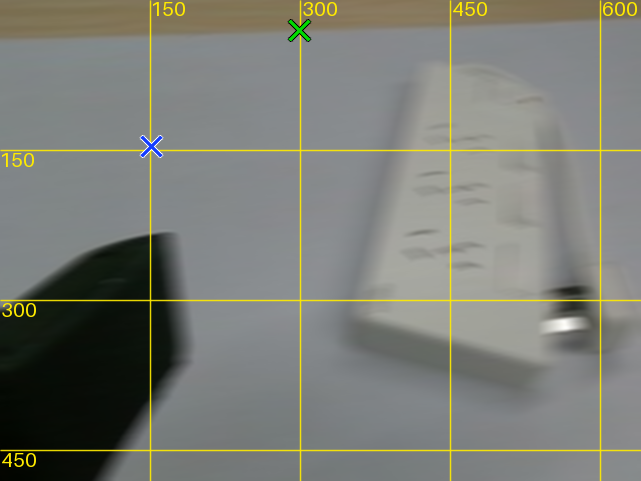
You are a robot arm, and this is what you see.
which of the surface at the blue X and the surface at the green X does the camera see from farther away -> The surface at the green X
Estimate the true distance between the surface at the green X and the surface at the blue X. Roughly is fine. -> About 0.18 metres
